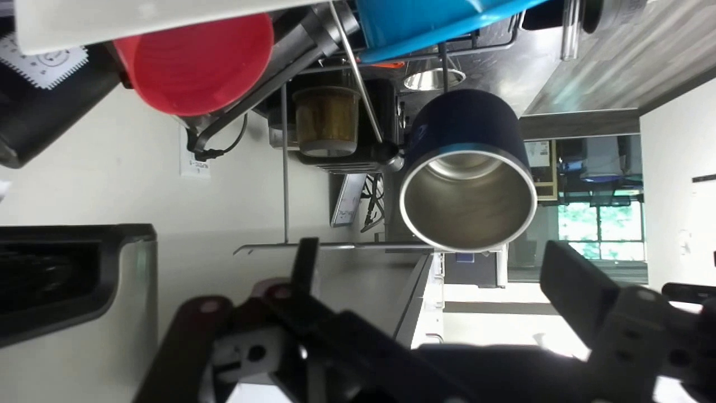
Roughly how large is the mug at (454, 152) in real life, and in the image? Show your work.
Real size ≈ 12.1 cm
Edge pixels: (440, 95), (480, 251)
Size in pixels = √((480 - 440)² + (251 - 95)²) = 161 px
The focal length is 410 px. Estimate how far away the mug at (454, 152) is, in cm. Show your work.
Distance = focal length × real size / size in pixels = 410 × 12.1 / 161 = 30.8 cm
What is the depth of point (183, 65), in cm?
22.0
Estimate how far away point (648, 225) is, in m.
4.411
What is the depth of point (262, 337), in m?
0.112
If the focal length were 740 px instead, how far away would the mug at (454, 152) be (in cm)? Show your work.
Distance = focal length × real size / size in pixels = 740 × 12.1 / 161 = 55.6 cm
